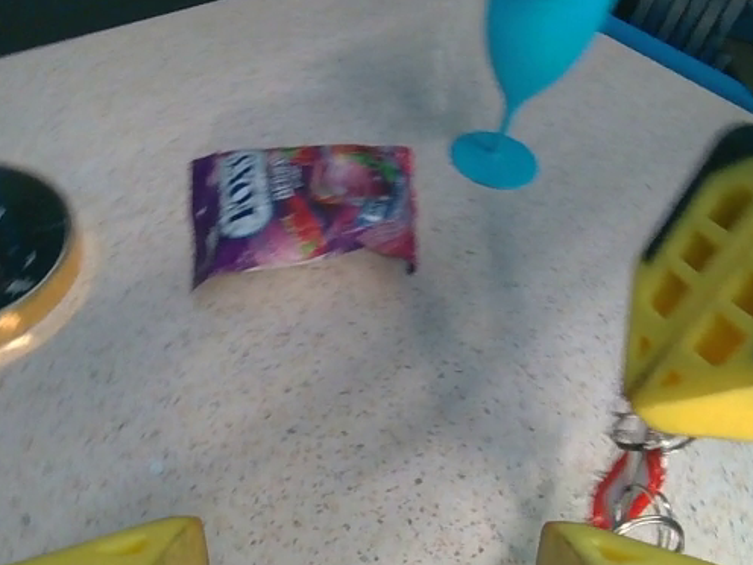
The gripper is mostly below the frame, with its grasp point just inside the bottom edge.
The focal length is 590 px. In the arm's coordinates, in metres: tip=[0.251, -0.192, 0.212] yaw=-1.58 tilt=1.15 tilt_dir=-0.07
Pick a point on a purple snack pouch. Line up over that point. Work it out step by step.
Purple snack pouch: pixel (274, 207)
Spot straight below the gripper: below the picture
Error right in the picture: about -0.042 m
Error up in the picture: about 0.267 m
Picture right, in the arm's axes = (cos(yaw), sin(yaw)) = (cos(-1.58), sin(-1.58)) = (-0.009, -1.000)
Picture up, in the arm's axes = (-sin(yaw), cos(yaw)) = (1.000, -0.009)
Move = error right * picture right + error up * picture up = -0.042 * (-0.009, -1.000) + 0.267 * (1.000, -0.009) = (0.267, 0.040) m
Goal = tip + move = (0.251, -0.192) + (0.267, 0.040) = (0.518, -0.152) m
Length of the move = sqrt(0.267^2 + 0.040^2) = 0.270 m
Lined up already (within 0.02 m)? 0.270 >= 0.02, so no
